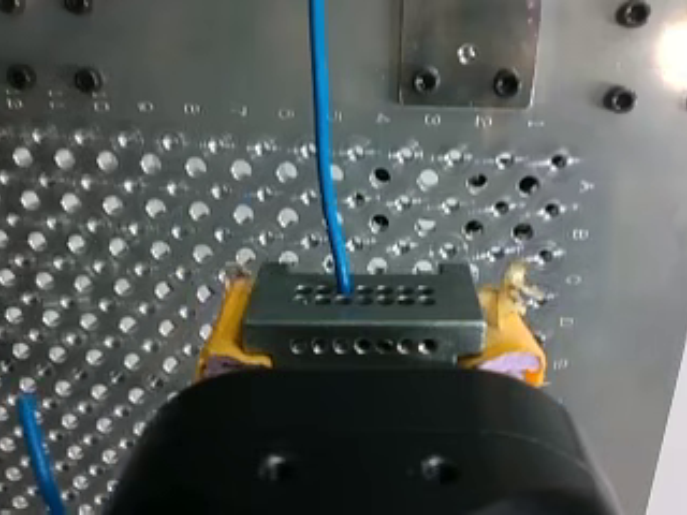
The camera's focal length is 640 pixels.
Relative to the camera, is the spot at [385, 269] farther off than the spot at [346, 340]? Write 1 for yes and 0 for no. 1
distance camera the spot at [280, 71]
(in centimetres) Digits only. 26.1
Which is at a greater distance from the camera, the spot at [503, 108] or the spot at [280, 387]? spot at [503, 108]
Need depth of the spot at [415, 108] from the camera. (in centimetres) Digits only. 25.7
